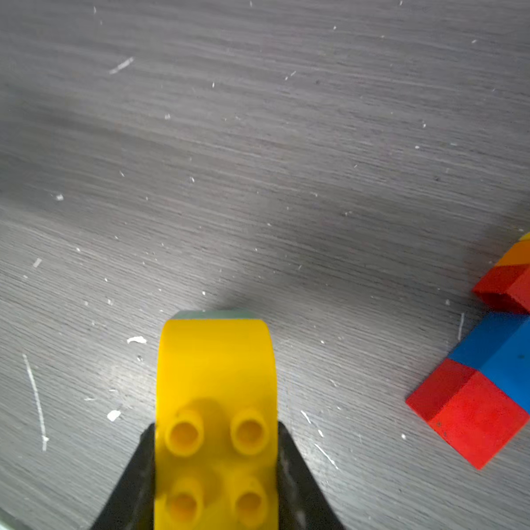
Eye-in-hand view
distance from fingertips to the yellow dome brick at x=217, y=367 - 3.0 cm
